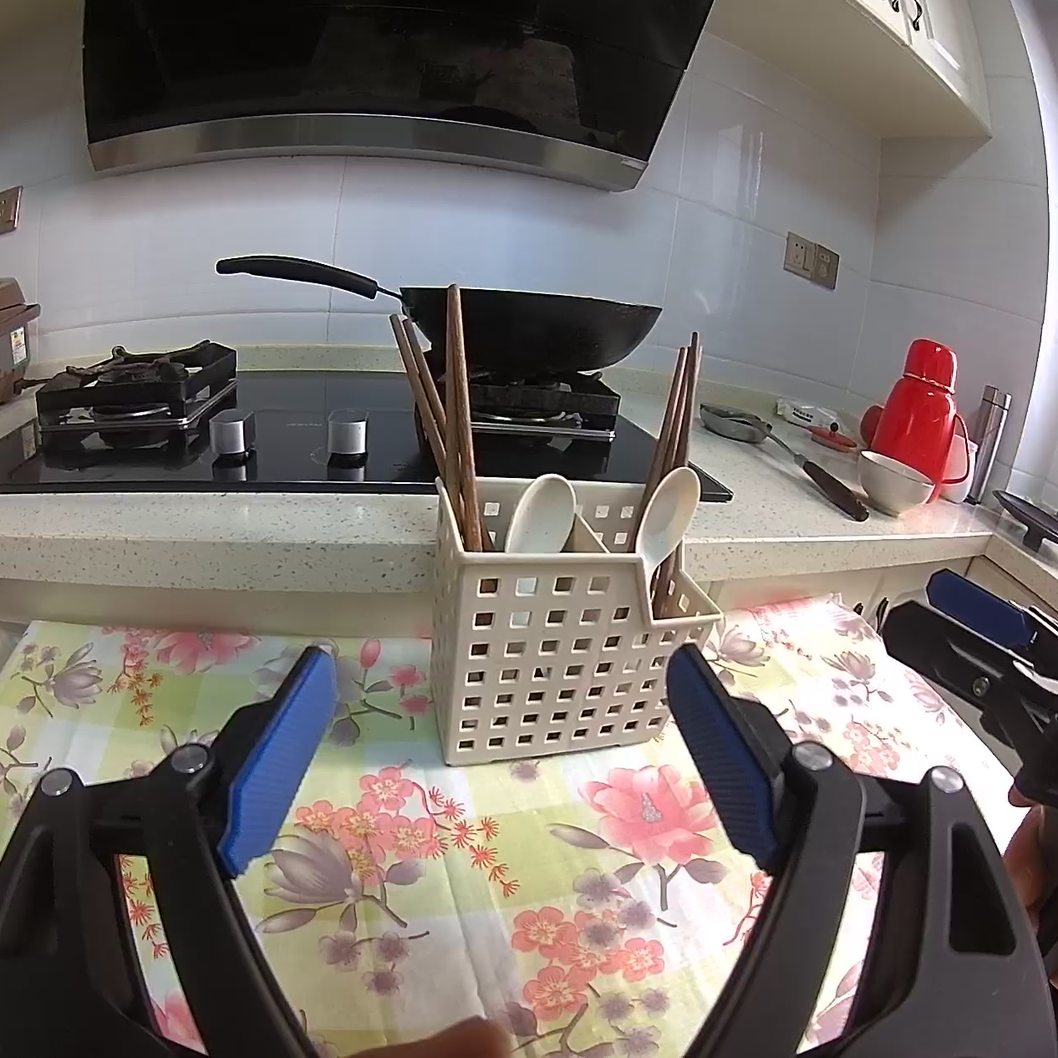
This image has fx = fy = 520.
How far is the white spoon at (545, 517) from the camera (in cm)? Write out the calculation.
Actual span ≈ 3.3 cm
Opposite edges: (515, 507), (571, 527)
Span in pixels = √((571 − 515)² + (527 − 507)²) = 59 px
Distance = focal length × actual span / span in pixels = 520 × 3.3 / 59 = 29.1 cm
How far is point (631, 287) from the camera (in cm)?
86.4
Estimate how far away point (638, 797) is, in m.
0.265
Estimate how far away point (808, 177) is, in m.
0.803
